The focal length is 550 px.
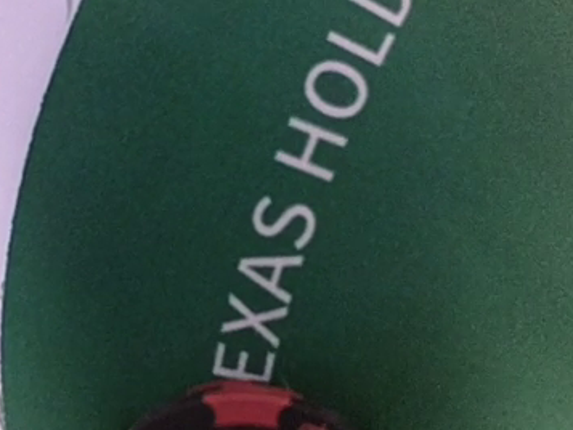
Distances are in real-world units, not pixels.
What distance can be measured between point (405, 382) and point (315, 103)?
0.052 metres

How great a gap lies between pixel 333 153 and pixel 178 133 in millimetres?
26

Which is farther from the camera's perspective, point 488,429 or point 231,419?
point 488,429

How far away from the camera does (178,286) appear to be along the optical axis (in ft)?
0.308

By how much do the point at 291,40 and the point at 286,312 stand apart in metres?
0.046

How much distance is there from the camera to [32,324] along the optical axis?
9.5 cm

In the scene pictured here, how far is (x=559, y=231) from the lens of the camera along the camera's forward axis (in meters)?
0.093

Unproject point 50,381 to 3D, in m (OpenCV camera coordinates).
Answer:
(-0.045, 0.033, 0.096)

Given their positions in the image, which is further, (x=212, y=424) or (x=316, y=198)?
(x=316, y=198)

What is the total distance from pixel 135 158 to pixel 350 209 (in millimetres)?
38

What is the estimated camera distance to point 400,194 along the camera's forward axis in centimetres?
9.2

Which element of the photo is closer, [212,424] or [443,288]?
[212,424]

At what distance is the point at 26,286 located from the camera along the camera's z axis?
0.309 ft

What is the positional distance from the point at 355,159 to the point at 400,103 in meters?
0.012

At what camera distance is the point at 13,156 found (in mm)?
93

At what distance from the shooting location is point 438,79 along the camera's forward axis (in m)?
0.090

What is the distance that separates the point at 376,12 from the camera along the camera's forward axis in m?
0.089

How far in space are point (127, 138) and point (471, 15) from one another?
0.064 metres

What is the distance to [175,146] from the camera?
91mm

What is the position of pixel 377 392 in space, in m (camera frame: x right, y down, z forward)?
(0.017, 0.032, 0.096)

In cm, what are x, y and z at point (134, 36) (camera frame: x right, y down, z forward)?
(-2.6, -3.1, 8.9)
